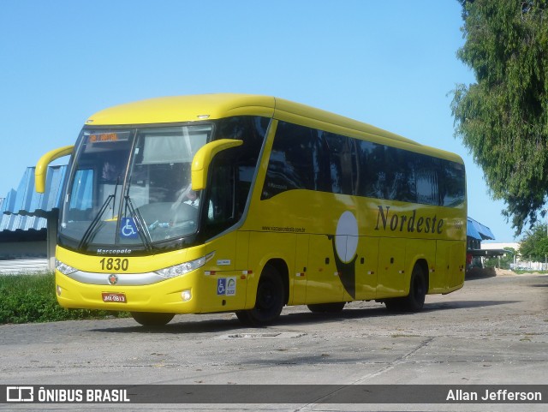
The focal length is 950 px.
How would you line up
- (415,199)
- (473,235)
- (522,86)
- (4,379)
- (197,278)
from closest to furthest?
(4,379)
(197,278)
(415,199)
(522,86)
(473,235)

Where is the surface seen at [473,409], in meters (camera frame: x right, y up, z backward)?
(1.57, -1.60, -7.47)

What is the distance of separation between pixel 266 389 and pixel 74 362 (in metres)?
3.33

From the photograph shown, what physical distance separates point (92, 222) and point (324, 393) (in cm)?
787

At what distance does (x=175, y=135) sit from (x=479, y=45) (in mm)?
19637

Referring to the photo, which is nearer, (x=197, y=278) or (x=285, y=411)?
(x=285, y=411)

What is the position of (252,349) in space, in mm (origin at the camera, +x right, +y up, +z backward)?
(-282, -1849, -12281)

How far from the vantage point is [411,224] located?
22266 mm

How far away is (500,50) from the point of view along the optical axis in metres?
31.5

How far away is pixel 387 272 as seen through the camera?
21016mm

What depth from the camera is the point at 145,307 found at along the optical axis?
48.2 ft

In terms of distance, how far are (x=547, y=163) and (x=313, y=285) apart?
663 inches

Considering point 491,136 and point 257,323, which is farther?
point 491,136

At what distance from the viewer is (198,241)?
14.6 meters

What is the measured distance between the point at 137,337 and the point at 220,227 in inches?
85.0

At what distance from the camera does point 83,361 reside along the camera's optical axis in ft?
36.3

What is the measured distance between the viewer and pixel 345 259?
19172 mm

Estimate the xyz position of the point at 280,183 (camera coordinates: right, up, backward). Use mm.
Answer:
(113, 392, -16734)

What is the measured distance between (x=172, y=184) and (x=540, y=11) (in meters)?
20.2

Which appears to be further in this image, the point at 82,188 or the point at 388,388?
the point at 82,188

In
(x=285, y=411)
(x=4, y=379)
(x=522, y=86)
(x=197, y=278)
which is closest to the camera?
(x=285, y=411)

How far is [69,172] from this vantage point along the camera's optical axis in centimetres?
1590

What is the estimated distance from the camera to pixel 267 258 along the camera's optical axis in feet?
53.8
